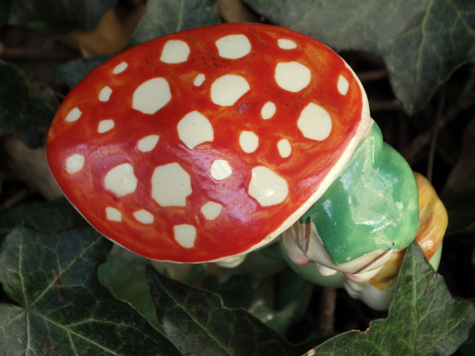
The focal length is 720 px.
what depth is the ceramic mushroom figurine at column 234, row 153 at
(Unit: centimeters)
18.0

